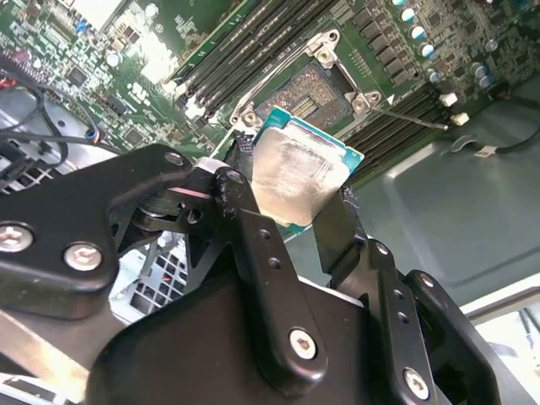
From the viewpoint of this photo, point column 369, row 282 is 0.100 meters away.
The depth of point column 340, row 104 is 0.256 meters.
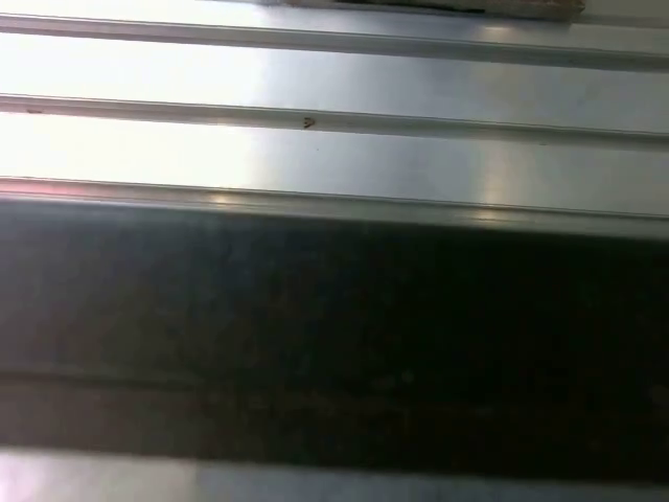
From the viewpoint of this photo, point column 262, row 39 is 0.199 meters away.
The depth of point column 180, row 118 is 0.194 meters.
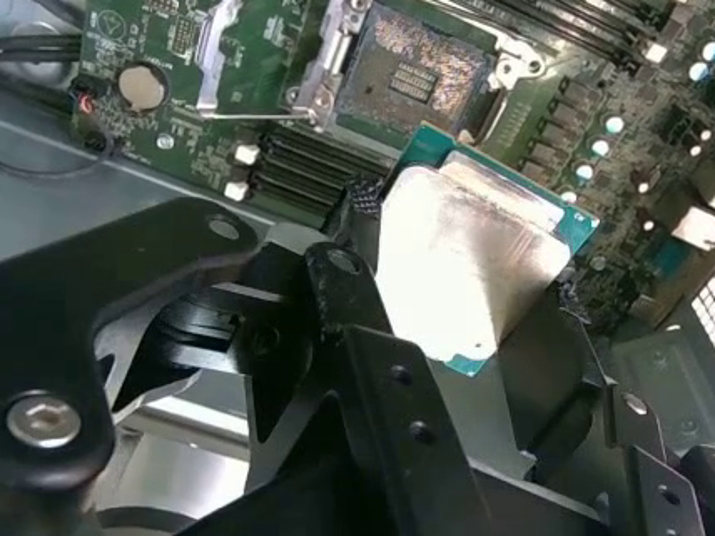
From the viewpoint of this photo, point column 234, row 99 is 0.318 meters away.
The depth of point column 405, row 87 is 0.305 meters.
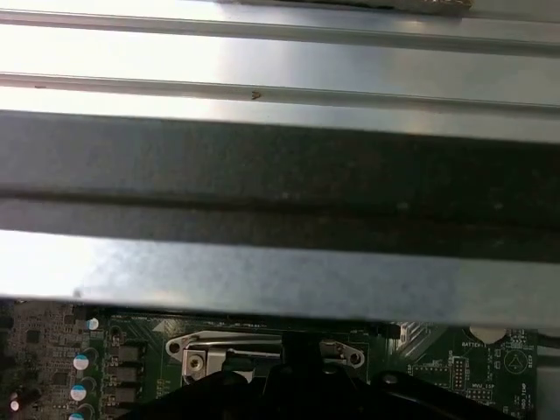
From the viewpoint of this photo, point column 389, row 354 is 0.180 meters away.
The depth of point column 185, row 87 is 0.213 meters.
